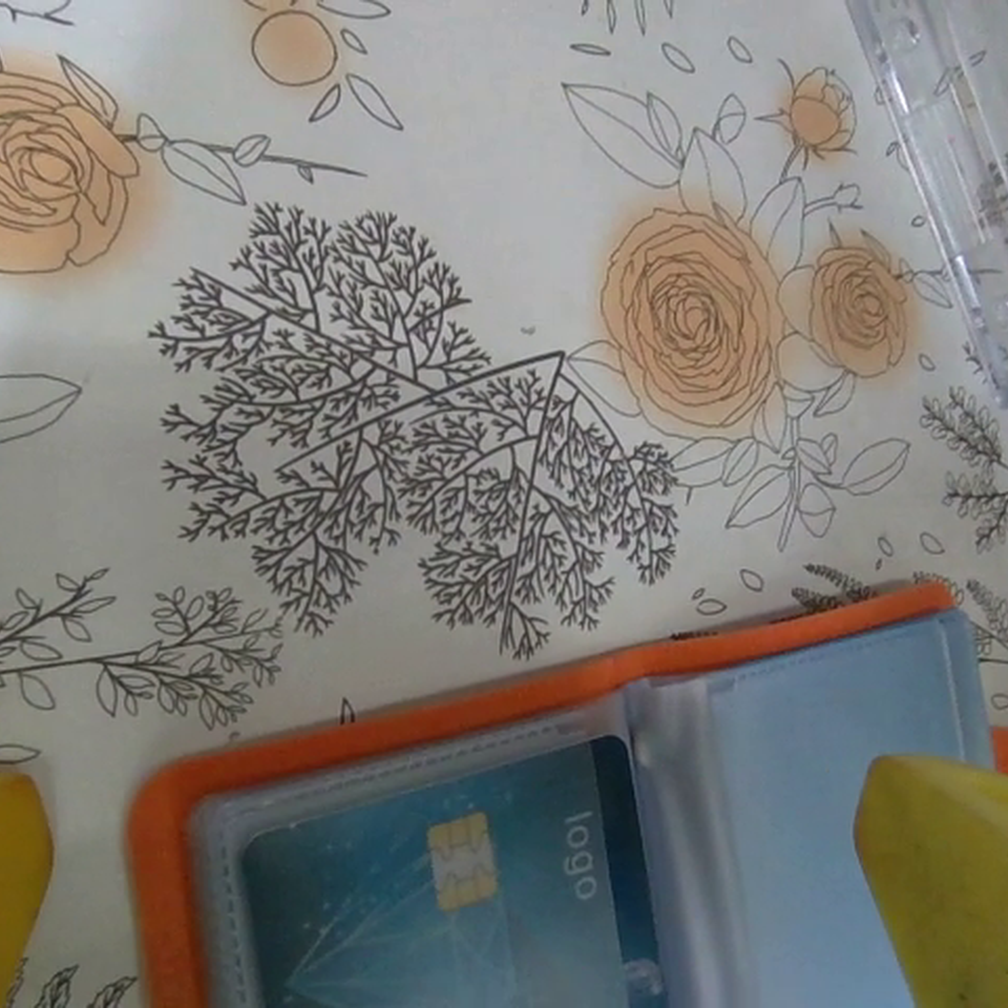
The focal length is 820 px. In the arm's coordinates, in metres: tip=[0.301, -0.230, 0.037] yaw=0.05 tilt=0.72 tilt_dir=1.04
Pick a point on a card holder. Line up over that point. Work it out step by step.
Card holder: pixel (750, 754)
Where the gripper would land: (398, 780)
Offset right in the image ≈ 0.055 m
Offset up in the image ≈ -0.001 m
Image right, in the arm's axes = (cos(yaw), sin(yaw)) = (cos(0.05), sin(0.05)) = (0.999, 0.050)
Image up, in the arm's axes = (-sin(yaw), cos(yaw)) = (-0.050, 0.999)
Move = offset right * image right + offset up * image up = 0.055 * (0.999, 0.050) + (-0.001) * (-0.050, 0.999) = (0.055, 0.002) m
New position = tip + move = (0.301, -0.230) + (0.055, 0.002) = (0.356, -0.228) m
Length of the move = sqrt(0.055^2 + 0.002^2) = 0.055 m
Already lined up (within 0.02 m)? 0.055 >= 0.02, so no
